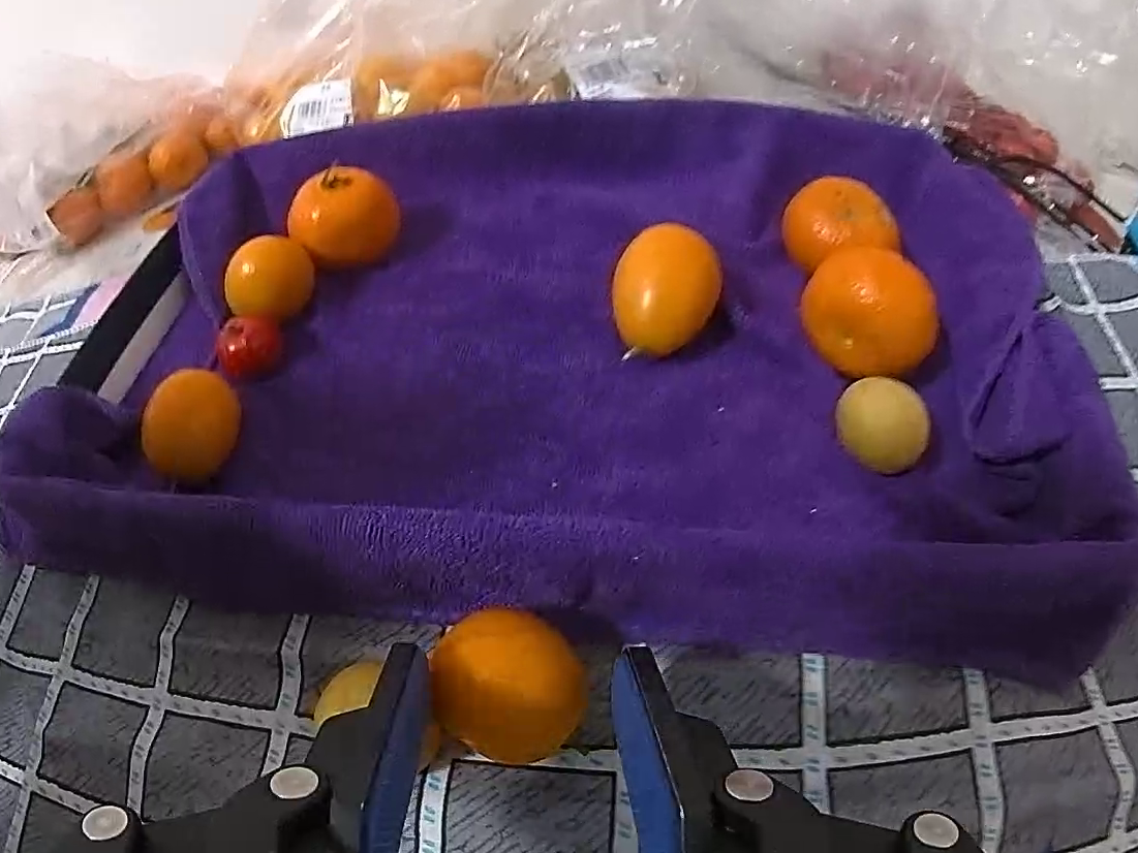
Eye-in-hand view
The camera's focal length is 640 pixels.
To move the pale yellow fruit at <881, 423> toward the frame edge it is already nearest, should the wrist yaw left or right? Left
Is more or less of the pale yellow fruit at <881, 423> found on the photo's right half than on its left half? More
